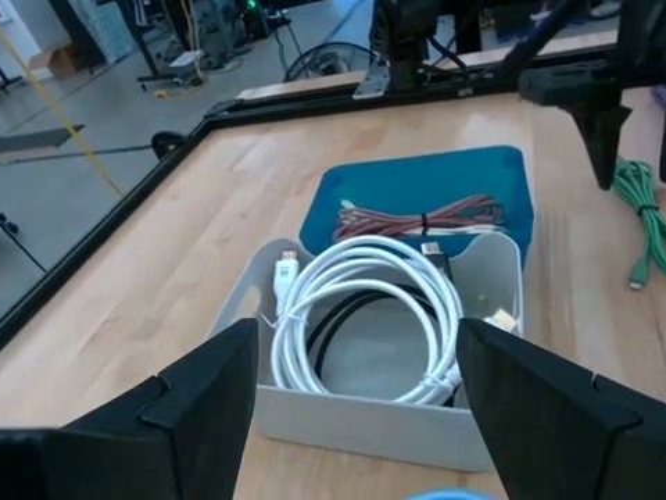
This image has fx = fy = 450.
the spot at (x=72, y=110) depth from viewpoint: 469.9 centimeters
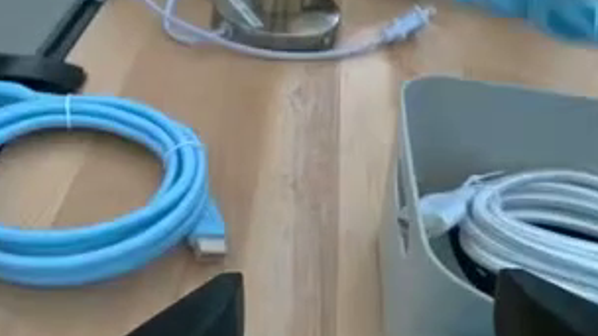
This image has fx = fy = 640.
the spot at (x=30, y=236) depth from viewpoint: 26.6 centimeters
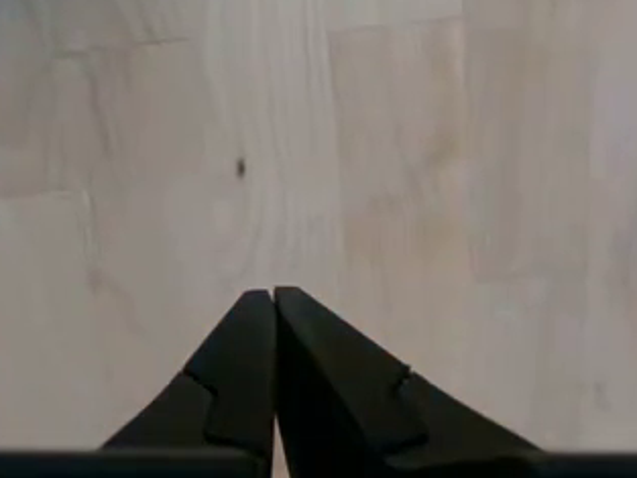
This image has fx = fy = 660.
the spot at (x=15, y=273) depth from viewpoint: 22.3 centimeters
